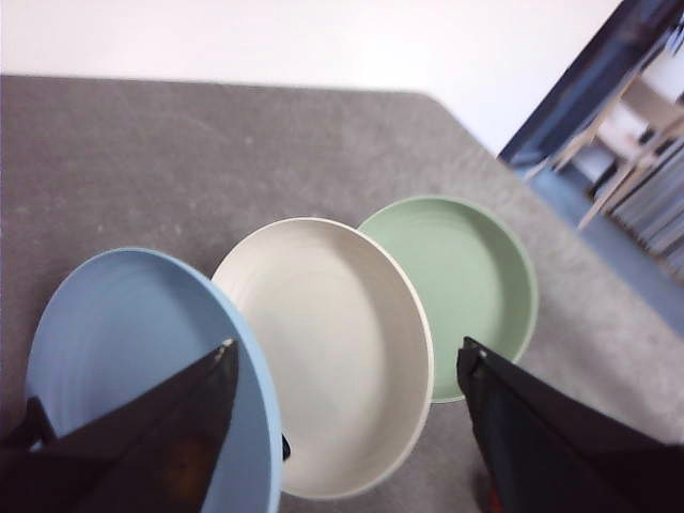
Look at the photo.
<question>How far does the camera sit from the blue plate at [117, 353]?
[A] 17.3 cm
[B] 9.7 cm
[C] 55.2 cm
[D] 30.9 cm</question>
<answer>D</answer>
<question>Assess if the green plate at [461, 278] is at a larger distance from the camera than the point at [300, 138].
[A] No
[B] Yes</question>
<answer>A</answer>
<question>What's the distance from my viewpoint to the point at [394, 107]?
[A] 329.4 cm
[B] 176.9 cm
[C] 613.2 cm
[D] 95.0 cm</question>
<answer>D</answer>
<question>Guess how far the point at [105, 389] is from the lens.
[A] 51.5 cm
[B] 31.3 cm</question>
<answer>B</answer>
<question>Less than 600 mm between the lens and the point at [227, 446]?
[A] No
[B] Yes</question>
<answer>B</answer>
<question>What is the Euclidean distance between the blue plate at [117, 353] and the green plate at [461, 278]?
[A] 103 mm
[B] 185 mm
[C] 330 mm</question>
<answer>C</answer>
